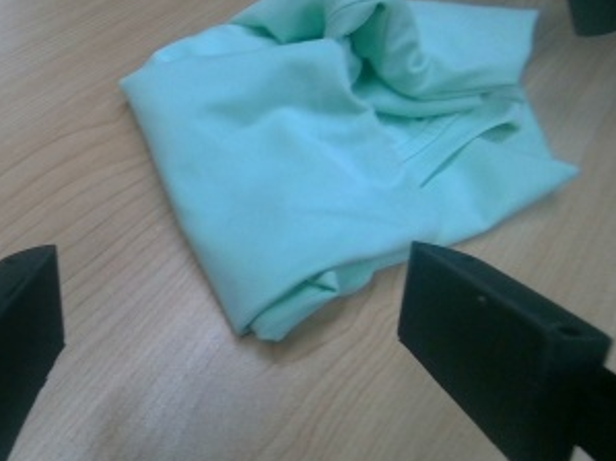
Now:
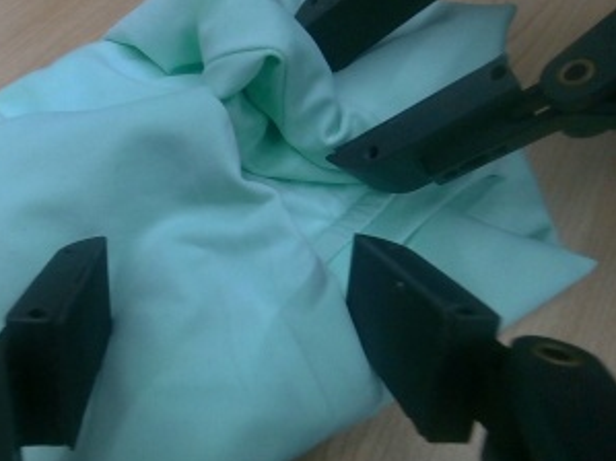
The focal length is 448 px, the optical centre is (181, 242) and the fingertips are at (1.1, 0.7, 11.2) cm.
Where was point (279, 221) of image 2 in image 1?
[373, 125]
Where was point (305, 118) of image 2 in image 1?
[398, 53]
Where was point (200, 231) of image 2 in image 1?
[318, 129]
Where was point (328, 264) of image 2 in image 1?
[401, 159]
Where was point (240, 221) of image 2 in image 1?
[346, 124]
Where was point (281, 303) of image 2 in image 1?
[372, 177]
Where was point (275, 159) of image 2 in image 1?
[365, 93]
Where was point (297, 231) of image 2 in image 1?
[385, 134]
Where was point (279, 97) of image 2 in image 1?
[380, 37]
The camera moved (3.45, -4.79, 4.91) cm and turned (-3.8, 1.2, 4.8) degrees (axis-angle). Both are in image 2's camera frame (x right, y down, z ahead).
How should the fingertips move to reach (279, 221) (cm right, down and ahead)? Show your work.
Match in image 1: (373, 125)
Lens distortion: small
Corrected for the turn = (373, 125) rotated by (3.8, -1.2, -4.8) degrees = (354, 78)
Parallax in y = 78 - 221 = -143 px
Pixels from centre = 78 - 242 = -164 px
Depth = (focal length * move down - pixels from centre * move ahead) / parallax = (448 * (-4.79) - (-164) * 4.91) / (-143) = (-2145.92 - (-805.24)) / (-143) = -1340.68 / (-143) = 9.4 cm
Right of the camera = (x - centre x) * depth / focal length = (279 - 181) * 9.4 / 448 = 2.1 cm
Down from the camera = (y - centre y) * depth / focal length = (221 - 242) * 9.4 / 448 = -0.4 cm
From the fingertips = (right, down, depth) - fingertips = (2.1, -0.4, 9.4) - (1.1, 0.7, 11.2) = (1.0, -1.1, -1.8) cm
Between the fingers? maybe
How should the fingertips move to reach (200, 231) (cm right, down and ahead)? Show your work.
Match in image 1: (318, 129)
Lens distortion: small
Corrected for the turn = (318, 129) rotated by (3.8, -1.2, -4.8) degrees = (299, 87)
Parallax in y = 87 - 231 = -144 px
Pixels from centre = 87 - 242 = -155 px
Depth = (focal length * move down - pixels from centre * move ahead) / parallax = (448 * (-4.79) - (-155) * 4.91) / (-144) = (-2145.92 - (-761.05)) / (-144) = -1384.87 / (-144) = 9.6 cm
Right of the camera = (x - centre x) * depth / focal length = (200 - 181) * 9.6 / 448 = 0.4 cm
Down from the camera = (y - centre y) * depth / focal length = (231 - 242) * 9.6 / 448 = -0.2 cm
From the fingertips = (right, down, depth) - fingertips = (0.4, -0.2, 9.6) - (1.1, 0.7, 11.2) = (-0.7, -0.9, -1.6) cm
Between the fingers? maybe
